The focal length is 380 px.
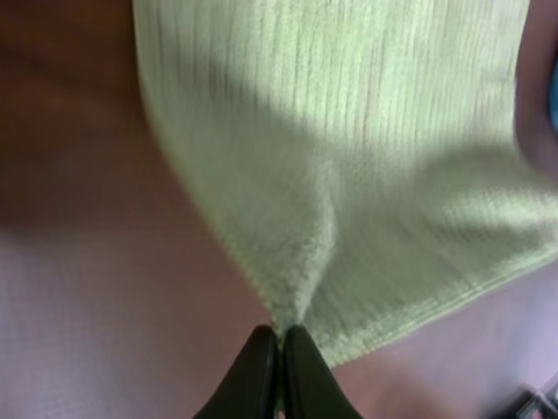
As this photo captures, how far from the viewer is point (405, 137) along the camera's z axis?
0.235m

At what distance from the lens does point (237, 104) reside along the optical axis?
15.9 cm

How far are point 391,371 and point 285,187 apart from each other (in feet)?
0.696

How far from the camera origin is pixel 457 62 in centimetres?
25.3

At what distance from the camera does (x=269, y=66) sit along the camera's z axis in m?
0.163

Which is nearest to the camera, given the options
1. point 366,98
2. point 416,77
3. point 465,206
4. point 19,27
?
point 19,27

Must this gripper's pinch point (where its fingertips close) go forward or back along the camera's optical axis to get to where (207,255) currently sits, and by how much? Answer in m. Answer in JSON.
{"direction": "forward", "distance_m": 0.078}

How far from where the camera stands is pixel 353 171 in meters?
0.211

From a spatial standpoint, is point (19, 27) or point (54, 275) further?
point (54, 275)

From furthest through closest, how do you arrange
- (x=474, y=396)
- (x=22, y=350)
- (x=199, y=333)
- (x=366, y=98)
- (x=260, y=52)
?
(x=474, y=396) > (x=366, y=98) > (x=199, y=333) > (x=260, y=52) > (x=22, y=350)

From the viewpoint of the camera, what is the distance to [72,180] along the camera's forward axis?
0.433 feet

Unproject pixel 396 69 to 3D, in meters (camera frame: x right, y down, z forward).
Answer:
(0.067, -0.080, 0.215)

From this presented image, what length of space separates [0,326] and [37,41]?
96 millimetres

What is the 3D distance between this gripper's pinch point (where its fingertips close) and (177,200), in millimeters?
83

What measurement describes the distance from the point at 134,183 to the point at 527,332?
597mm

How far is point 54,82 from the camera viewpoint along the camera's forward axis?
0.399 feet

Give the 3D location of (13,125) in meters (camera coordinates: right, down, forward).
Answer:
(-0.084, -0.027, 0.118)

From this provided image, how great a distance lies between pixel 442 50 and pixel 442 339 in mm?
260

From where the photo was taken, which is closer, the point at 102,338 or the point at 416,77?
the point at 102,338

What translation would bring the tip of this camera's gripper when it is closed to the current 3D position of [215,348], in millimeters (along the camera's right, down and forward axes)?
(-31, 36, 94)

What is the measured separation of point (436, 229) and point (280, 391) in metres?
0.231

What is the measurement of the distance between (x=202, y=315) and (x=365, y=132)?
0.427ft

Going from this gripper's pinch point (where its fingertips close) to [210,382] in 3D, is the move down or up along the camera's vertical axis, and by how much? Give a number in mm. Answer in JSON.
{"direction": "down", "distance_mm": 55}

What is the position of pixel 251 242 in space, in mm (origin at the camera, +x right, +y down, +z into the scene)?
(-13, 15, 176)

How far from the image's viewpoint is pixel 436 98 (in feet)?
0.808

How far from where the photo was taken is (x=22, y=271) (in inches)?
5.06

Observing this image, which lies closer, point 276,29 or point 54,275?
point 54,275
